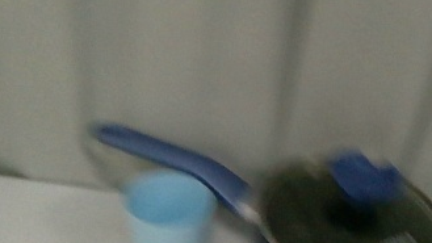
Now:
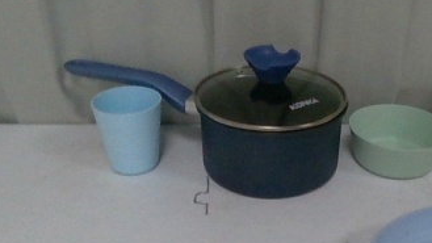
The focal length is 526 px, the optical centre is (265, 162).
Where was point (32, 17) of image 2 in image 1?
[58, 71]
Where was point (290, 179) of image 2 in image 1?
out of view
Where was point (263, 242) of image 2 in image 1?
out of view
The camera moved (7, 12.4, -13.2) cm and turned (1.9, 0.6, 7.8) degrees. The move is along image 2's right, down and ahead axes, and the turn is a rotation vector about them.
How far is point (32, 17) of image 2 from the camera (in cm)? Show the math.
Match in image 1: (58, 71)
Lens distortion: small
Without the rotation = (58, 71) rotated by (-1.9, -0.6, -7.8) degrees = (43, 118)
Disparity in y = 118 − 17 = 101 px
Pixels from centre = 118 − 162 = -44 px
Depth = (focal length × move down − pixels from centre × move ahead) / disparity = (526 × 12.4 − (-44) × (-13.2)) / 101 = (6522.4 − 580.8) / 101 = 5941.6 / 101 = 58.8 cm
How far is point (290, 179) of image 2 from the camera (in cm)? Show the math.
Match in image 1: out of view, so can't triangulate
Estimated depth ≈ 55.4 cm
